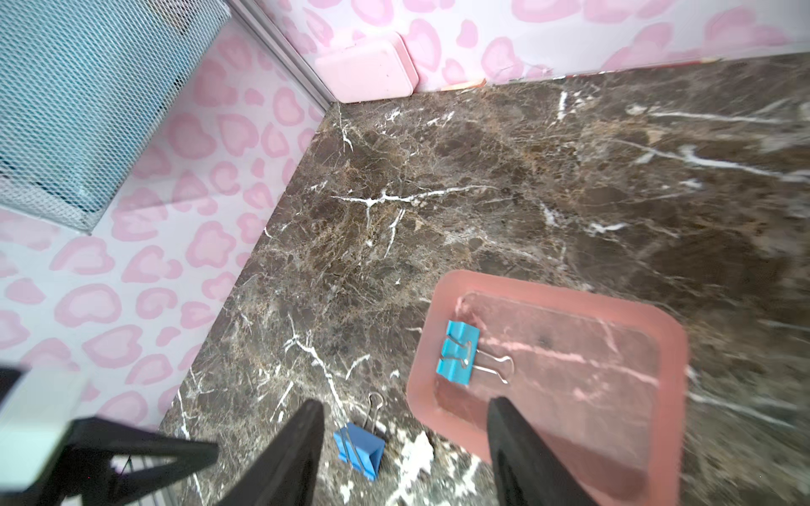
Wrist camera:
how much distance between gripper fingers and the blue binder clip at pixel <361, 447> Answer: 9.1 inches
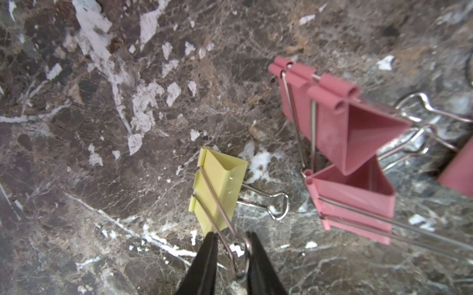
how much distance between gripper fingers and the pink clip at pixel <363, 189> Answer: 2.7 inches
